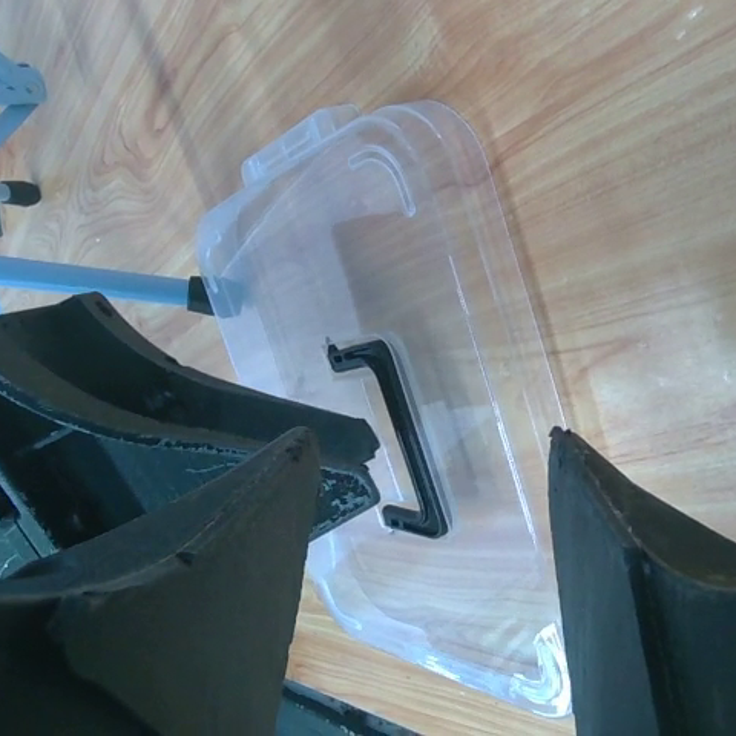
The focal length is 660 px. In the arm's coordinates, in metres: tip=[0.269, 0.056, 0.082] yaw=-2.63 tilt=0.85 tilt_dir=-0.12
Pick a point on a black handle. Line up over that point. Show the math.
Black handle: pixel (423, 522)
Going straight down, the gripper lands at: (593, 353)
Offset right in the image ≈ -0.057 m
Offset up in the image ≈ -0.081 m
Image right, in the arm's axes = (cos(yaw), sin(yaw)) = (cos(-2.63), sin(-2.63)) = (-0.872, -0.490)
Image up, in the arm's axes = (-sin(yaw), cos(yaw)) = (0.490, -0.872)
Move = offset right * image right + offset up * image up = -0.057 * (-0.872, -0.490) + (-0.081) * (0.490, -0.872) = (0.010, 0.099) m
New position = tip + move = (0.269, 0.056) + (0.010, 0.099) = (0.279, 0.155) m
Distance to move = sqrt(0.010^2 + 0.099^2) = 0.100 m
Lined up already (within 0.02 m)? 0.100 >= 0.02, so no
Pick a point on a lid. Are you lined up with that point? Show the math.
Lid: pixel (361, 272)
Going straight down, the gripper lands at: (593, 353)
Offset right in the image ≈ -0.107 m
Offset up in the image ≈ 0.005 m
Image right, in the arm's axes = (cos(yaw), sin(yaw)) = (cos(-2.63), sin(-2.63)) = (-0.872, -0.490)
Image up, in the arm's axes = (-sin(yaw), cos(yaw)) = (0.490, -0.872)
Move = offset right * image right + offset up * image up = -0.107 * (-0.872, -0.490) + 0.005 * (0.490, -0.872) = (0.096, 0.048) m
New position = tip + move = (0.269, 0.056) + (0.096, 0.048) = (0.365, 0.104) m
Distance to move = sqrt(0.096^2 + 0.048^2) = 0.107 m
Lined up (within 0.02 m)? 0.107 >= 0.02, so no
